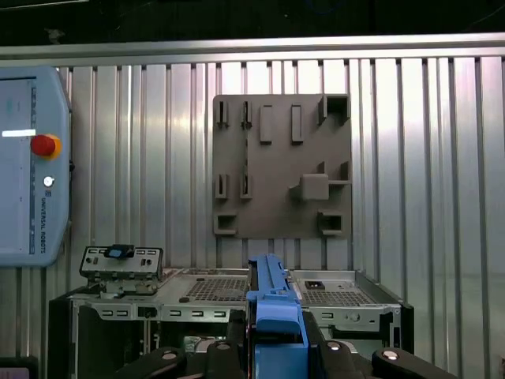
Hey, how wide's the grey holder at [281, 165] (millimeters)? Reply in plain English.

In reality, the grey holder at [281, 165] is 199 mm wide.

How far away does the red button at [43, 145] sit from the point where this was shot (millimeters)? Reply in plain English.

Measured from the camera, the red button at [43, 145] is 427 mm away.

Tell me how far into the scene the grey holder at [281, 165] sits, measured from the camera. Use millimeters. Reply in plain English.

The camera's distance to the grey holder at [281, 165] comes out to 469 mm.

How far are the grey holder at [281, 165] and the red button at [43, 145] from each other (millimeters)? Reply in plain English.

The 3D distance between the grey holder at [281, 165] and the red button at [43, 145] comes to 336 mm.

